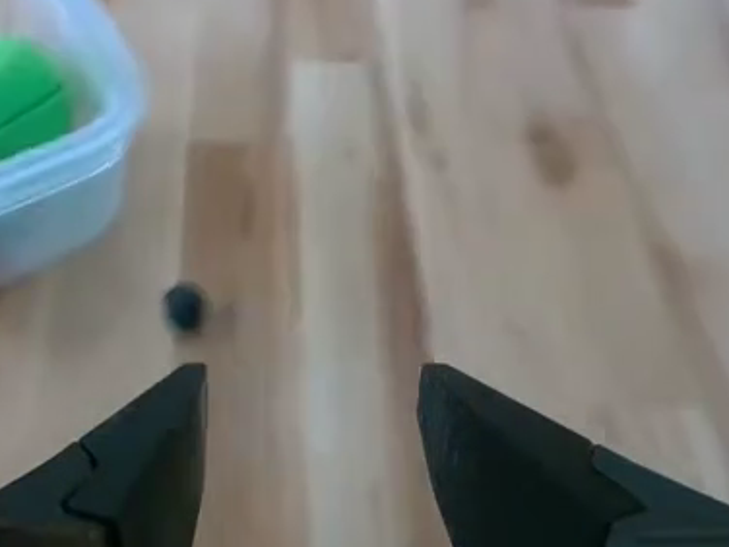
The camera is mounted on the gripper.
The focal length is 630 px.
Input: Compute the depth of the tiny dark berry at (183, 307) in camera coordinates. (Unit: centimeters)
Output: Estimated at 20.4 cm.
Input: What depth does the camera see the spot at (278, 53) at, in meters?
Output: Its depth is about 0.284 m.
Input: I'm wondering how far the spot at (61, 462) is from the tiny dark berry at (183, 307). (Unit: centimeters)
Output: Roughly 14.3 cm in a straight line.
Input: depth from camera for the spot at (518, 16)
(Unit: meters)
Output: The camera is 0.322 m from the spot at (518, 16).
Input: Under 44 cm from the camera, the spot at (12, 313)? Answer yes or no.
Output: yes
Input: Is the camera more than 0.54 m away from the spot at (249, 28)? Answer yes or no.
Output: no
